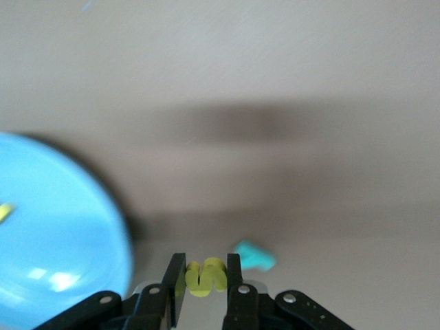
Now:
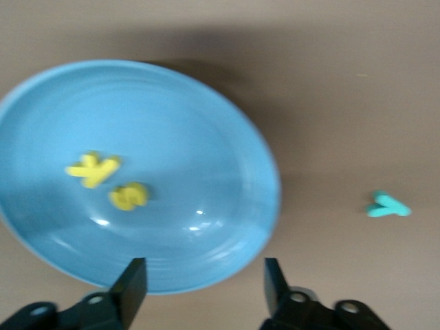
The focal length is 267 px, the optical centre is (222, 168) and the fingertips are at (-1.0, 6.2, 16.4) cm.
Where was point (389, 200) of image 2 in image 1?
[253, 250]
